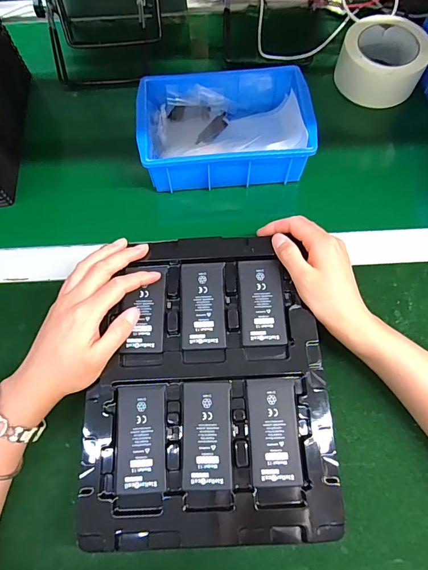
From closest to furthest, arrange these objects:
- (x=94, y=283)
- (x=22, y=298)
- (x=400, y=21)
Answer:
(x=94, y=283) < (x=22, y=298) < (x=400, y=21)

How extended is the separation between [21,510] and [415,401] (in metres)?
0.37

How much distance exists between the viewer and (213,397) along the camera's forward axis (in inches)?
13.28

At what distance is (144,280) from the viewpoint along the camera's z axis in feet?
1.19

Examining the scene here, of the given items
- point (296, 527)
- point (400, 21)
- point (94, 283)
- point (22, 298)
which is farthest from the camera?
point (400, 21)

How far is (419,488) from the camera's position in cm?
34.0

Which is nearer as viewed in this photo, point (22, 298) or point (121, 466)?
point (121, 466)

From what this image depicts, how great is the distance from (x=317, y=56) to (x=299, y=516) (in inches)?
22.38

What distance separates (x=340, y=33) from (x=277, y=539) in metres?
0.61

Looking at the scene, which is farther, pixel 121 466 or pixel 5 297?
pixel 5 297

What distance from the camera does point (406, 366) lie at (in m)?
0.33

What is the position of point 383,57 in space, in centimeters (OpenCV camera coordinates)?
(23.7, -32.0, 51.7)

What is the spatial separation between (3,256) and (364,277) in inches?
16.53

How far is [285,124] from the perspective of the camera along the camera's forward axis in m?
0.46

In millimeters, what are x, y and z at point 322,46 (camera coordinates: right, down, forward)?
(152, -334, 517)

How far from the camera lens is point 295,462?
1.035ft

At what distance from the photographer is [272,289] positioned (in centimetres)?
37.1

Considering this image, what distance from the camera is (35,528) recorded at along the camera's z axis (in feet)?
1.10

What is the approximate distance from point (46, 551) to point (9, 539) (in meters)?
0.04

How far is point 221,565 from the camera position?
0.32 meters

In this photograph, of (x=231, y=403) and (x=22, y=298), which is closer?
(x=231, y=403)

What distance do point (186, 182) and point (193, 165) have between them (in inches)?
1.10

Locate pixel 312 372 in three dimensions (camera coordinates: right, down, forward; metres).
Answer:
(0.092, 0.081, 0.344)
